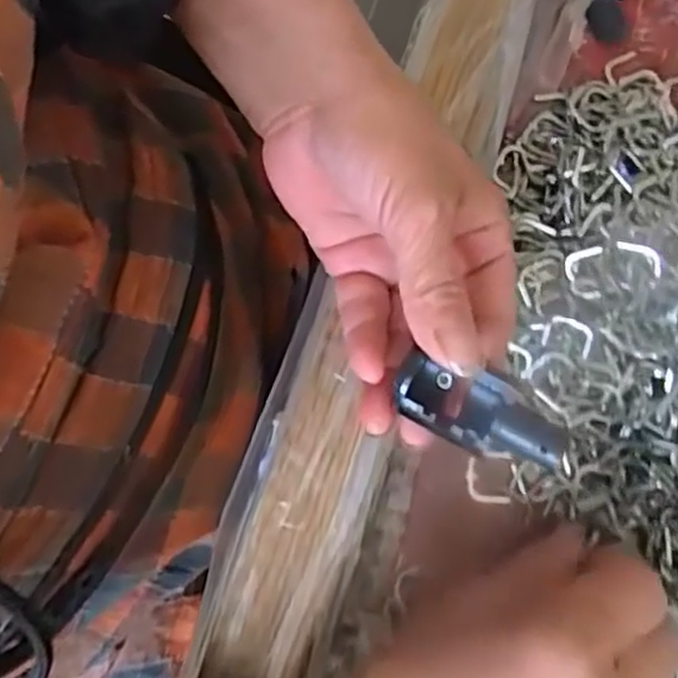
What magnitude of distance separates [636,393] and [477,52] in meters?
0.145

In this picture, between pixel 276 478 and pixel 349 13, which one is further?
pixel 276 478

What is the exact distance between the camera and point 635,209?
0.243 metres

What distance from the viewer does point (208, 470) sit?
1.171 feet

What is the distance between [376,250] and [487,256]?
1.48 inches

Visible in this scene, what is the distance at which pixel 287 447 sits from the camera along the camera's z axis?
279 mm

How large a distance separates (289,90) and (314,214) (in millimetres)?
43

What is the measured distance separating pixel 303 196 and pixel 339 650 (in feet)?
0.532

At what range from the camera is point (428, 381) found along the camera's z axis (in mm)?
227

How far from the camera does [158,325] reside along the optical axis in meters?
0.312

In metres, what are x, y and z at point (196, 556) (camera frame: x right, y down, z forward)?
(-0.064, 0.097, 0.382)

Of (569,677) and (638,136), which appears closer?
(569,677)

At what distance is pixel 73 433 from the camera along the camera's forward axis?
0.966 feet

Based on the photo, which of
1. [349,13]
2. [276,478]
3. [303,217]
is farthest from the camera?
[276,478]

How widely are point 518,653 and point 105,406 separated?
0.175 meters

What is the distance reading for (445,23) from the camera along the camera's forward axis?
0.273 m

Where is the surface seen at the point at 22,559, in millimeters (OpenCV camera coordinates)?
(-113, 76, 304)

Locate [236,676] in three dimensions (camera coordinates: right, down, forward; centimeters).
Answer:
(-3.2, 11.1, 28.2)

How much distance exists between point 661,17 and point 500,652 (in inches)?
9.91

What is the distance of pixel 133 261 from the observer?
30.1cm

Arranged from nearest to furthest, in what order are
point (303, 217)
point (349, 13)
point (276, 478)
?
point (349, 13)
point (303, 217)
point (276, 478)

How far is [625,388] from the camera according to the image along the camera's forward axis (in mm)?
259

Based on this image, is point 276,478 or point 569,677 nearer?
point 569,677
